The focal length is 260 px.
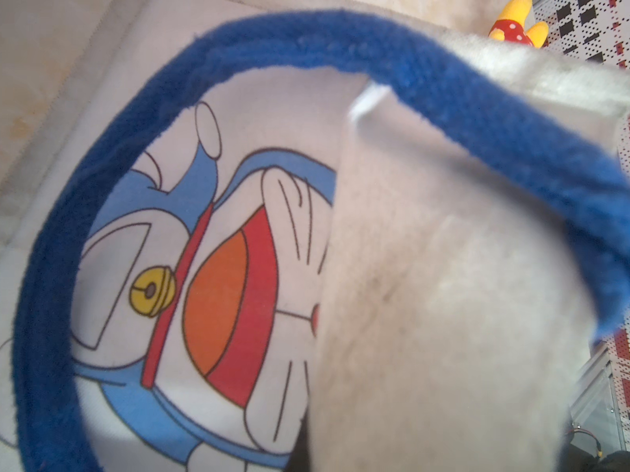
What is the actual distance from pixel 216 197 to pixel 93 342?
0.090m

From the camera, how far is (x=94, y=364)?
0.137m

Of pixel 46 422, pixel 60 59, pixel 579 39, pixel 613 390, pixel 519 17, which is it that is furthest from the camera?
pixel 613 390

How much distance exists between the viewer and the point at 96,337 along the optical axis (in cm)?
13.9

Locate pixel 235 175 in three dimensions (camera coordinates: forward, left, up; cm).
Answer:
(13.8, 4.0, 2.9)

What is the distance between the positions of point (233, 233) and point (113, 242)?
63 mm

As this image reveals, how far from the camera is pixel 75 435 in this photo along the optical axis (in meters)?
0.130

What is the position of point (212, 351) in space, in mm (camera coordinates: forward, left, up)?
(132, 49, -53)

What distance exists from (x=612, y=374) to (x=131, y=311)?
0.952 m

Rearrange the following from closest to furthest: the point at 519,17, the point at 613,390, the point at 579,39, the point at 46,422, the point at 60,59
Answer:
the point at 46,422 → the point at 60,59 → the point at 519,17 → the point at 579,39 → the point at 613,390

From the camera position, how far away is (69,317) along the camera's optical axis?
0.140 meters

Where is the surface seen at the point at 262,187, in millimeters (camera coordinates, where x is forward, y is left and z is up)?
(135, 26, 23)

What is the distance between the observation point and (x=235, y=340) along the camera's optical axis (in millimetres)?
131

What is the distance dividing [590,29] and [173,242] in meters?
0.811

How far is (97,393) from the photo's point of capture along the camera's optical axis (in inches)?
5.33

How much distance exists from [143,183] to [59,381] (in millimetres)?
97

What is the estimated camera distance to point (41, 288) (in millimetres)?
136

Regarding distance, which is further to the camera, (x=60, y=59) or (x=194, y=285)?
(x=60, y=59)

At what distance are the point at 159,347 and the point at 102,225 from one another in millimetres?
67

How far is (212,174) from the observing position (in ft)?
0.460

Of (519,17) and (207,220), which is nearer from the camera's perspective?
(207,220)

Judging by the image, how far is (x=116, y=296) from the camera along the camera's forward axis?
0.459 ft

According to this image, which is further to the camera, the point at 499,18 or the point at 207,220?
the point at 499,18
